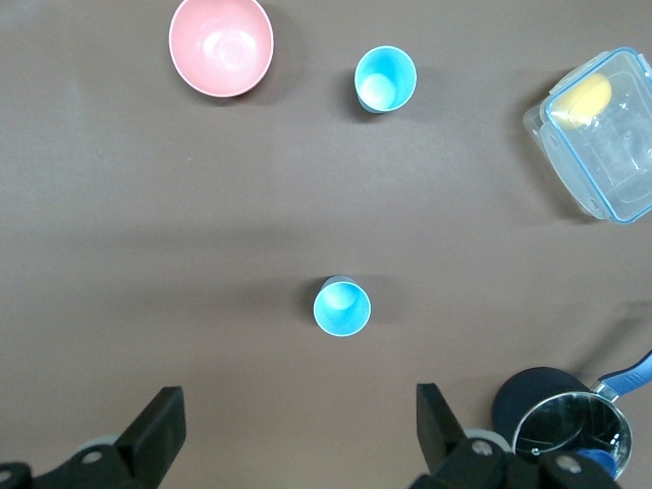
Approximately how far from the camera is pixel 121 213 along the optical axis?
594 millimetres

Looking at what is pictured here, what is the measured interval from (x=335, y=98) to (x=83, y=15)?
0.371m

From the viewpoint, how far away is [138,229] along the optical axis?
0.598 metres

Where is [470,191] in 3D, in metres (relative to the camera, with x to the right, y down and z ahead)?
(0.211, -0.082, 0.585)

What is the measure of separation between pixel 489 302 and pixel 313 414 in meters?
0.337

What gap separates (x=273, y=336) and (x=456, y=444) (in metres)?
0.536

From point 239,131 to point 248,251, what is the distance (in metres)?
0.177

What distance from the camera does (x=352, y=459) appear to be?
662mm

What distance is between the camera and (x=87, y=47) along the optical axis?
553mm

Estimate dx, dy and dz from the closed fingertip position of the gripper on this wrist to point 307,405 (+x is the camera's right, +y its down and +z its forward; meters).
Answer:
(-0.024, 0.203, 0.482)

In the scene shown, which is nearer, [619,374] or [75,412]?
[619,374]

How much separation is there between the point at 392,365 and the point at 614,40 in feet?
1.875

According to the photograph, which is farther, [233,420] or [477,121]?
[233,420]

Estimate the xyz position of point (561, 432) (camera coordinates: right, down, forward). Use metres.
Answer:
(0.360, 0.288, 0.603)

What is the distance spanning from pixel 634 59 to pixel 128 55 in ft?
2.212

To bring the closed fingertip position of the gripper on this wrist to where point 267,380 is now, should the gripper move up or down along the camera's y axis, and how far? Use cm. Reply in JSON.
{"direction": "down", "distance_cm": 15.8}

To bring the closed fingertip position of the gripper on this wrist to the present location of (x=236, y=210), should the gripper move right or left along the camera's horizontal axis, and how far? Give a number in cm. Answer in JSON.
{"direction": "left", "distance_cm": 12.7}

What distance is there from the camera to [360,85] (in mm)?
535

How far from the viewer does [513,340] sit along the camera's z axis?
62.5cm

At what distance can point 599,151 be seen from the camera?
1.731 feet

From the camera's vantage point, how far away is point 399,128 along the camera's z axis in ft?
1.872

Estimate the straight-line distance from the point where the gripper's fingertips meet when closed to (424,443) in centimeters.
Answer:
5.2

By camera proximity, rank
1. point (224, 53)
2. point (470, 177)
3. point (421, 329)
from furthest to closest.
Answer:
1. point (421, 329)
2. point (470, 177)
3. point (224, 53)

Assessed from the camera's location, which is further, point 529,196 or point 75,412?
point 75,412

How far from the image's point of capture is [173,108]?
22.33 inches

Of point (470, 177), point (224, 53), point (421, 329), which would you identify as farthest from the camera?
point (421, 329)

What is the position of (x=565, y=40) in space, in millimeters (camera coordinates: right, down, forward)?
(333, -289, 548)
